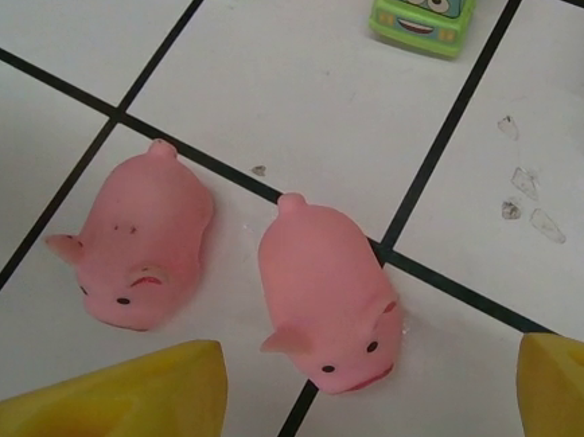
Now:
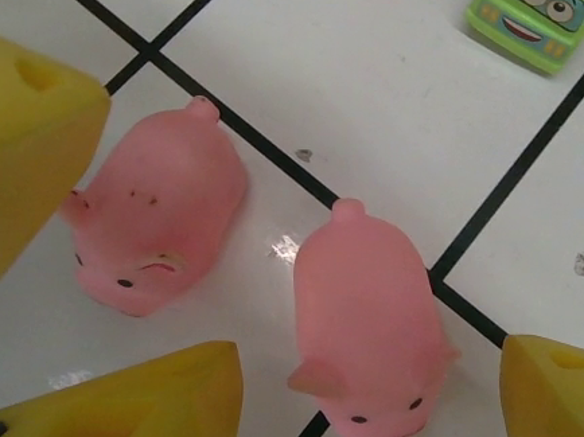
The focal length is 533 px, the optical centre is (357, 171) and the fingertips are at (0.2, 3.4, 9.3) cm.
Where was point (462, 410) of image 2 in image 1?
[427, 353]
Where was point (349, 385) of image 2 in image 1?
[313, 341]
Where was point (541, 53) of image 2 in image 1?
[438, 41]
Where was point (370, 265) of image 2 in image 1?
[315, 242]
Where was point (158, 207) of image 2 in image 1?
[138, 234]
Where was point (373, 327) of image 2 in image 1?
[325, 291]
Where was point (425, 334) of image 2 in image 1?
[371, 289]
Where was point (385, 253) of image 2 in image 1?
[326, 230]
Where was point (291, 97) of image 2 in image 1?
[239, 125]
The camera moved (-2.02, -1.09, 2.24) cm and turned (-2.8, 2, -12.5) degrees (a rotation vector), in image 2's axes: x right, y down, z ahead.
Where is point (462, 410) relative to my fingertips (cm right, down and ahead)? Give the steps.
In image 1: (427, 353)
Lens distortion: small
Corrected for the turn = (427, 353) rotated by (2.8, -2, 12.5) degrees = (370, 333)
Parallax in x = 370 - 462 = -92 px
Pixels from centre = 370 - 357 = 13 px
Depth = (focal length * move right - pixels from centre * move ahead) / parallax = (533 * (-2.02) - 13 * 2.24) / (-92) = (-1076.66 - 29.12) / (-92) = -1105.78 / (-92) = 12.0 cm
Right of the camera = (x - centre x) * depth / focal length = (462 - 357) * 12.0 / 533 = 2.4 cm
Down from the camera = (y - centre y) * depth / focal length = (410 - 171) * 12.0 / 533 = 5.4 cm
From the fingertips = (right, down, depth) - fingertips = (2.4, 5.4, 12.0) - (0.2, 3.4, 9.3) = (2.2, 2.0, 2.7) cm
Would closing now pinch that exact spot? no
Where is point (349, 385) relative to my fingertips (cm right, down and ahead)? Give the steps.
In image 1: (313, 341)
Lens distortion: small
Corrected for the turn = (313, 341) rotated by (2.8, -2, 12.5) degrees = (262, 298)
Parallax in x = 262 - 349 = -87 px
Pixels from centre = 262 - 357 = -95 px
Depth = (focal length * move right - pixels from centre * move ahead) / parallax = (533 * (-2.02) - (-95) * 2.24) / (-87) = (-1076.66 - (-212.8)) / (-87) = -863.86 / (-87) = 9.9 cm
Right of the camera = (x - centre x) * depth / focal length = (349 - 357) * 9.9 / 533 = -0.1 cm
Down from the camera = (y - centre y) * depth / focal length = (385 - 171) * 9.9 / 533 = 4.0 cm
From the fingertips = (right, down, depth) - fingertips = (-0.1, 4.0, 9.9) - (0.2, 3.4, 9.3) = (-0.3, 0.6, 0.6) cm
Would closing now pinch that exact spot? yes
